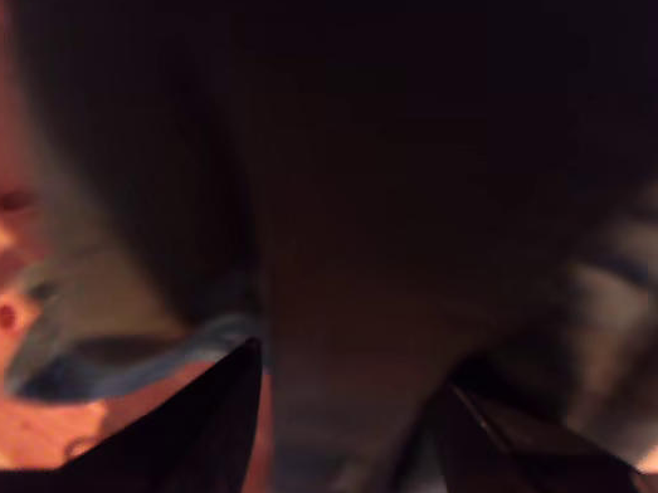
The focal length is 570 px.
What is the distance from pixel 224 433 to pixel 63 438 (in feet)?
0.890

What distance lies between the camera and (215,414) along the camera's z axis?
97 millimetres

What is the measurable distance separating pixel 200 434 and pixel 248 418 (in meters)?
0.027

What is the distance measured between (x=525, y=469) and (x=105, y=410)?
30.6 cm

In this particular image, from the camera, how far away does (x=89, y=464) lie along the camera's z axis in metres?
0.080

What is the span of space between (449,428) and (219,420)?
4.5 cm

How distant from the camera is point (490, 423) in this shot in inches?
3.65

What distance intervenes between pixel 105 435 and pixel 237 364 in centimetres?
25.1

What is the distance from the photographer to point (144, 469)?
0.079 meters

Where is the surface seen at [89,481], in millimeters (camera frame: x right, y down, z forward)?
(-26, 25, 62)

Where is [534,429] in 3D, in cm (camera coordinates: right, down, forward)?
(3.2, 2.8, 9.0)

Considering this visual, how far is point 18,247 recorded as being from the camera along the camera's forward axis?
0.381 metres

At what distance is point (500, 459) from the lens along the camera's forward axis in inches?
3.49

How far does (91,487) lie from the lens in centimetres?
6.1

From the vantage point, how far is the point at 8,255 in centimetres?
37.8

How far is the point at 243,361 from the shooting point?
4.60 inches

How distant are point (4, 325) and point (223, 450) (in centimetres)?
31.4

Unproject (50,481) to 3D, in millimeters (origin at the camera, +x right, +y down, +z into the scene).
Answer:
(-27, 23, 57)
